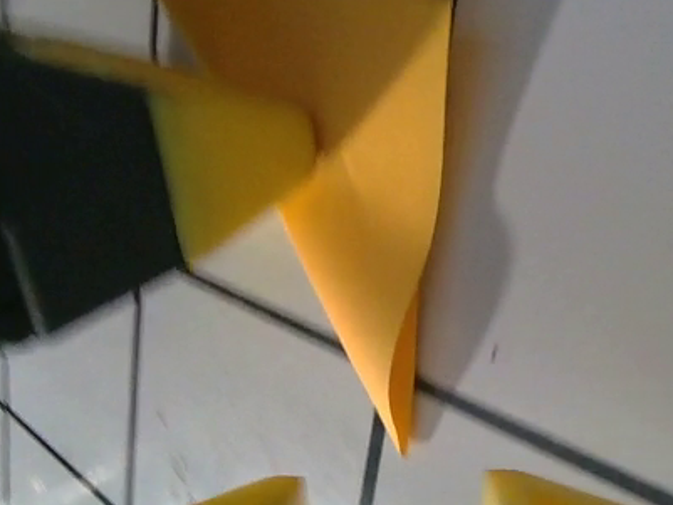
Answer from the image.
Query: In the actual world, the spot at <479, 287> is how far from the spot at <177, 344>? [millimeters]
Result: 109mm
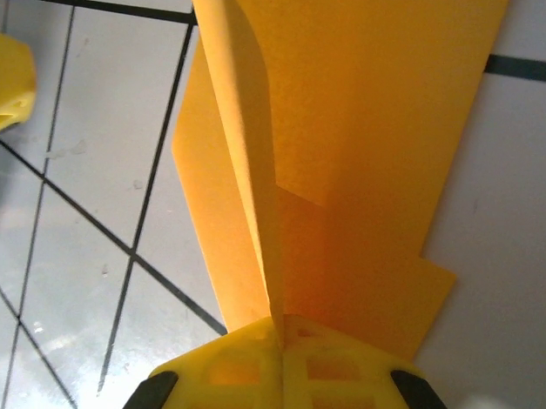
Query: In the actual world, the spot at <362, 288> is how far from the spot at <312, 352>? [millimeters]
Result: 26mm
